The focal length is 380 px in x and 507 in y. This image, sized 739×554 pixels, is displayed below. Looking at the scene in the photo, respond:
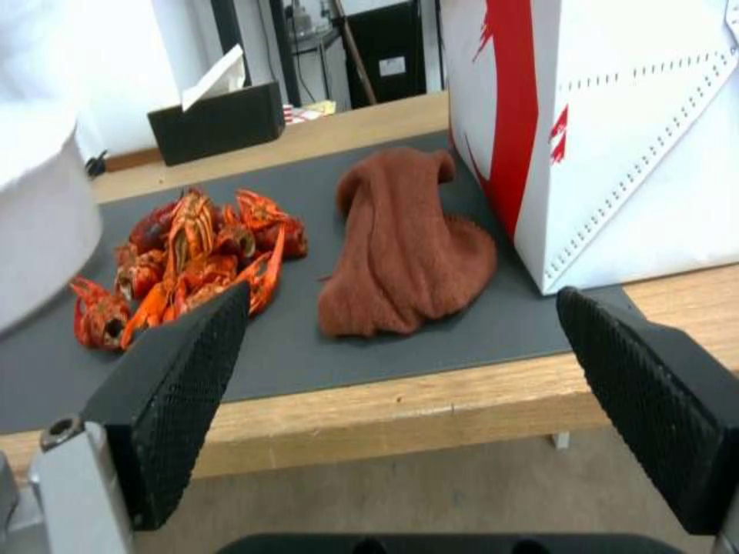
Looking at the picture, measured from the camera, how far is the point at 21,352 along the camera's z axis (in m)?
0.32

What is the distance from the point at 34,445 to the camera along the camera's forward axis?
233mm

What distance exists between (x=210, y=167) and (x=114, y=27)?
332mm

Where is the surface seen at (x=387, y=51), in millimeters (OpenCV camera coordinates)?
(120, -1181, 2605)

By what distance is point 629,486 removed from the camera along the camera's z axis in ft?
3.09

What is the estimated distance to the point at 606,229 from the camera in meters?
0.23

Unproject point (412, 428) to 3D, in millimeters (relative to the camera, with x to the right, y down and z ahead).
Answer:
(23, 61, 203)

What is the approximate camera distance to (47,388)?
273mm

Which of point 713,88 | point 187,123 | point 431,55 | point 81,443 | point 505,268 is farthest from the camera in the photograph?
point 431,55

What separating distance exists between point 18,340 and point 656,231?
1.663 ft

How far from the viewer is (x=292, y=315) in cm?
28.3

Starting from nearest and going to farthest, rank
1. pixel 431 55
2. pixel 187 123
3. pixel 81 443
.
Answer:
1. pixel 81 443
2. pixel 187 123
3. pixel 431 55

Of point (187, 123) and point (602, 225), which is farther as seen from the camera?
point (187, 123)

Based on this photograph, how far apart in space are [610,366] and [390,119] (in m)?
0.63

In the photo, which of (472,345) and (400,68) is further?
(400,68)

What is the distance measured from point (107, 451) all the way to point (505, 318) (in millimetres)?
217

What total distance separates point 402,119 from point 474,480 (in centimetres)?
76.2

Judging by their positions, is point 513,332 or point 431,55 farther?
point 431,55

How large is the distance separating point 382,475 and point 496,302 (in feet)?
3.08

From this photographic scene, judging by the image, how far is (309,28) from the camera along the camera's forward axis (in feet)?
5.90

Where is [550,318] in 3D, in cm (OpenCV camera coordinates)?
(11.1, 1.9, 23.0)

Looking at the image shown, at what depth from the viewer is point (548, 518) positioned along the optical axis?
92.3cm

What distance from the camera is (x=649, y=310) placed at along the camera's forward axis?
0.22 m
